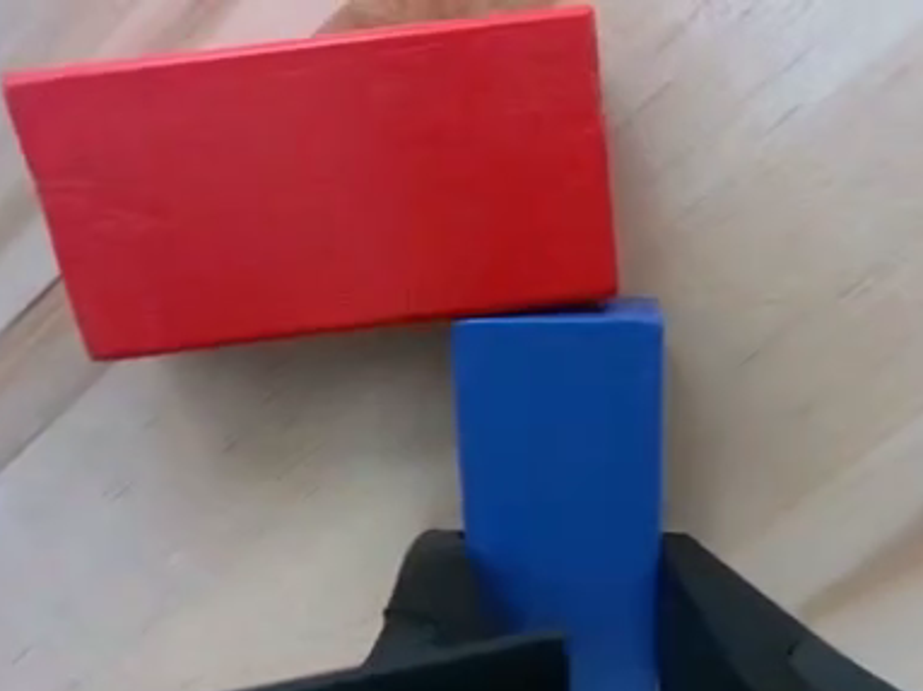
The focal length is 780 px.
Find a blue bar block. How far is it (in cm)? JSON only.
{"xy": [557, 371], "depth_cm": 8.3}
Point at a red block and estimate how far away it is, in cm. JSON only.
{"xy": [333, 181], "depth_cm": 7.6}
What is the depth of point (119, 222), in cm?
7.6
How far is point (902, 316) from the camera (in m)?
0.097
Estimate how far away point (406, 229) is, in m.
0.077
